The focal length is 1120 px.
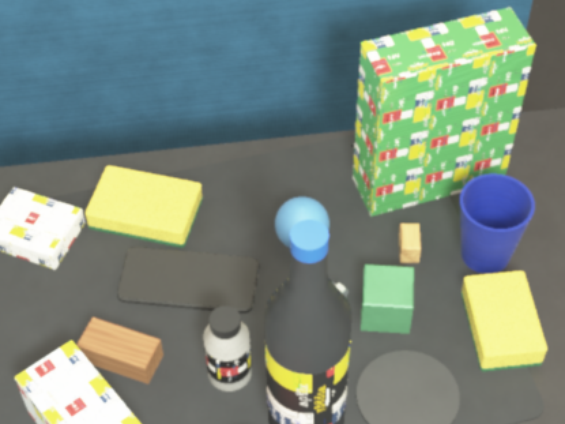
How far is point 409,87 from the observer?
44.02 inches

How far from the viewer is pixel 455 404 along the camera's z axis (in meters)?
1.113

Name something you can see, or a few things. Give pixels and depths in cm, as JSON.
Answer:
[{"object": "bottle", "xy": [307, 346], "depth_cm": 93.7}, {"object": "box", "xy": [439, 108], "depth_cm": 115.7}, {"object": "cup", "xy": [493, 212], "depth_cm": 121.9}, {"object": "coaster", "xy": [407, 397], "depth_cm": 111.8}]

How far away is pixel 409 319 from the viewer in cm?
114.7

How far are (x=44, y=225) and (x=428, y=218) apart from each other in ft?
1.405

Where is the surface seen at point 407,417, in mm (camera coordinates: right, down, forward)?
(124, 204, 1104)

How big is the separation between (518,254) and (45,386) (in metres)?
0.531

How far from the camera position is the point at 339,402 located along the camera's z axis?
1.039 metres

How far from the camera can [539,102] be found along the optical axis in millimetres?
2588

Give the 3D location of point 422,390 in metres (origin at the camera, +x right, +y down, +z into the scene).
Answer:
(0.141, 0.180, 1.123)

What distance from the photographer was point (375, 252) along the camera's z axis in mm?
1235

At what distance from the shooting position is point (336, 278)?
3.982 ft

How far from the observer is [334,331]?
93.9cm

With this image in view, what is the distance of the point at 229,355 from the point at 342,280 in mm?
191
